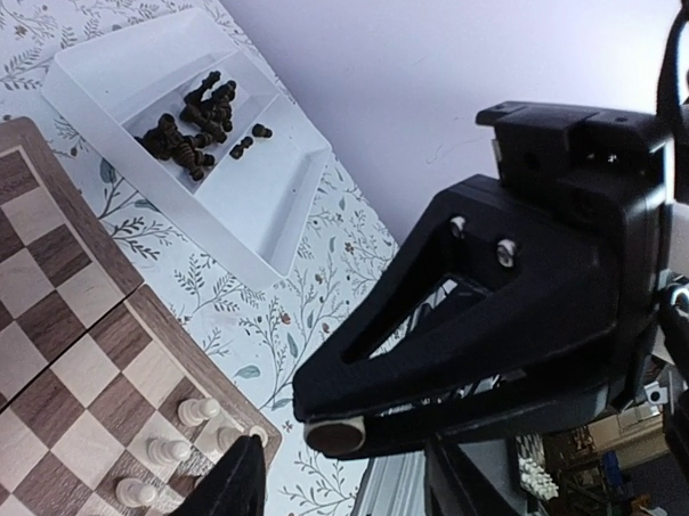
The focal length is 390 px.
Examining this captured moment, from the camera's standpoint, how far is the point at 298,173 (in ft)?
1.569

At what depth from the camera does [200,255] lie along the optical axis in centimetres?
30.1

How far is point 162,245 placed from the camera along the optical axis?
0.274 metres

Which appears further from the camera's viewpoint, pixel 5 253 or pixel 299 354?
pixel 299 354

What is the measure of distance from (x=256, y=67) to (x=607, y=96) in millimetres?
528

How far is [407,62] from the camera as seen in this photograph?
553 millimetres

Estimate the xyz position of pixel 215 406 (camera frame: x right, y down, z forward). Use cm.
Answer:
(-7.1, 8.2, 19.6)

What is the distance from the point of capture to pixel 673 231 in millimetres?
76

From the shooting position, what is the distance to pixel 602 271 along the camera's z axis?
0.068 m

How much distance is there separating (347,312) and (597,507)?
3521 mm

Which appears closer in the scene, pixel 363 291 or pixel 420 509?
pixel 420 509

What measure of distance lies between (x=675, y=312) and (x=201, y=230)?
295 mm

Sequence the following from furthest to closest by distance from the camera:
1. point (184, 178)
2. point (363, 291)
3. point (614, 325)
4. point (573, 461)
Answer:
point (573, 461)
point (363, 291)
point (184, 178)
point (614, 325)

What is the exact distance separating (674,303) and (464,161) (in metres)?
0.557

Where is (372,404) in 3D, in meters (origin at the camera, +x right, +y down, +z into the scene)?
(0.006, 0.034, 0.085)

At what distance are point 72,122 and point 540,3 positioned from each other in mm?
614

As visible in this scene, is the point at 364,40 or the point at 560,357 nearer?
the point at 560,357

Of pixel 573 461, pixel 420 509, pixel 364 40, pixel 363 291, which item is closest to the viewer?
pixel 420 509

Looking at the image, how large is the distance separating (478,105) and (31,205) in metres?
0.584

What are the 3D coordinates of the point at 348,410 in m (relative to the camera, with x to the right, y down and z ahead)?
(0.001, 0.035, 0.085)

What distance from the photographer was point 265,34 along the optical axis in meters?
0.585

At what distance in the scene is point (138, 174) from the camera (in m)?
0.262

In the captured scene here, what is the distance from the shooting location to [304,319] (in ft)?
1.216
